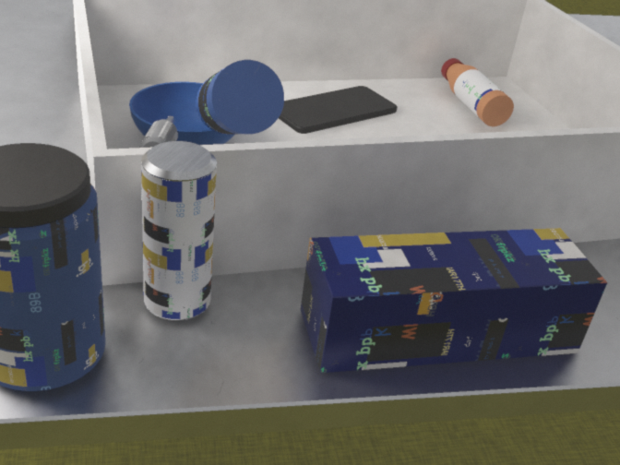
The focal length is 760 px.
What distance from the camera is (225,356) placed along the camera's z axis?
561 mm

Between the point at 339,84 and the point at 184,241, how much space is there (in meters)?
0.518

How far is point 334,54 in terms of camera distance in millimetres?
989

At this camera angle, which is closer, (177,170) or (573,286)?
(177,170)

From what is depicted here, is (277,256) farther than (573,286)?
Yes

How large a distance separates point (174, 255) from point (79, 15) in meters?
0.367

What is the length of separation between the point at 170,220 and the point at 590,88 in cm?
60.5

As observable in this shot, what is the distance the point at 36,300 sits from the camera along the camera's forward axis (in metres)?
0.463

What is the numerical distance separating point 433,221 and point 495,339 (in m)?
0.138

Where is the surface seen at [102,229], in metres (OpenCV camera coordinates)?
(-0.161, -0.003, 0.582)

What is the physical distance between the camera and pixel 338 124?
0.892m

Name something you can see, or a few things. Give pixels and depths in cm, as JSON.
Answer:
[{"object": "box", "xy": [446, 297], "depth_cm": 54.1}, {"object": "bottle", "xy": [478, 92], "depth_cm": 93.8}, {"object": "phone", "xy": [334, 109], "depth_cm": 91.5}]

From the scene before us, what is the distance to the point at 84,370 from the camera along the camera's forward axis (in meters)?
0.520

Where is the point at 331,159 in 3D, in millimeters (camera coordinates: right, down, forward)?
(17, -59, 607)

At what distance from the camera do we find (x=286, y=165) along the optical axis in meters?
0.598

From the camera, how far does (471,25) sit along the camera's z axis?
102.3 cm

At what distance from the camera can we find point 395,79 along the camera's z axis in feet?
3.391

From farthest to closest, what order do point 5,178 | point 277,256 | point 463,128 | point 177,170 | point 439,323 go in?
point 463,128 → point 277,256 → point 439,323 → point 177,170 → point 5,178
